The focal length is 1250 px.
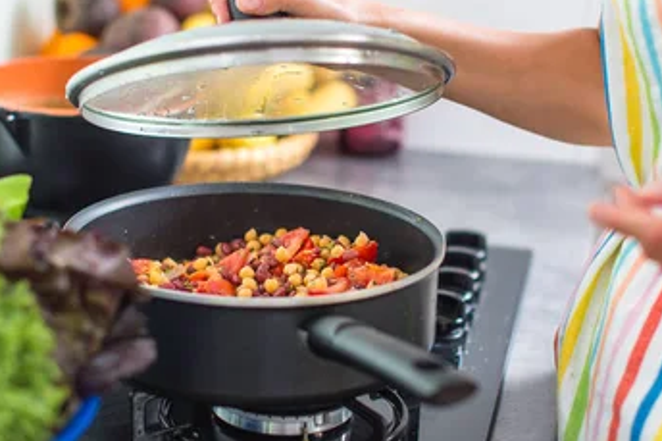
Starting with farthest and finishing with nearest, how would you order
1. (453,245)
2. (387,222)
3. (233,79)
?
(453,245)
(387,222)
(233,79)

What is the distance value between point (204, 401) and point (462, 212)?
813mm

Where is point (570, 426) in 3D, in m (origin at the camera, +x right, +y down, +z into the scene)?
(0.19, 0.16, 0.98)

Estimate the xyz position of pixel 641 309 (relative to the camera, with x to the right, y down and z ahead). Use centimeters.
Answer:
(23, 6, 91)

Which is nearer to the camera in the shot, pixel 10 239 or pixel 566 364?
pixel 10 239

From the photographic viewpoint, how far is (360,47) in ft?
2.82

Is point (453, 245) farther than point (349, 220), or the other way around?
point (453, 245)

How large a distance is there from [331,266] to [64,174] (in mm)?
384

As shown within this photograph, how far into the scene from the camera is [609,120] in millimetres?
1057

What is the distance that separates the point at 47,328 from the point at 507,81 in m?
0.60

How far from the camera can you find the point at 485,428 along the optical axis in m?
0.98

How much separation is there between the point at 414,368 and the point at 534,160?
45.9 inches

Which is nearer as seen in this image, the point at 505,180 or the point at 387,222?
the point at 387,222

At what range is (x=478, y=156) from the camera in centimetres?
185

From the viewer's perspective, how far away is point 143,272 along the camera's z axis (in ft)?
3.24

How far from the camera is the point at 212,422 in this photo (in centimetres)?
95

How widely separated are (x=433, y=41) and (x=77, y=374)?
571 mm

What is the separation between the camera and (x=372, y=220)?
1.07 m

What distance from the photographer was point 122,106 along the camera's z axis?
0.93 metres

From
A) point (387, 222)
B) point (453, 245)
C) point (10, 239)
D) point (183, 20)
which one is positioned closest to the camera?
point (10, 239)

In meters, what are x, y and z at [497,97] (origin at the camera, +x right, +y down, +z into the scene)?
(0.15, -0.11, 1.15)

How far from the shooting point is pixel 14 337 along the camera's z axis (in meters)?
0.61

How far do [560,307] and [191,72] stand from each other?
23.5 inches
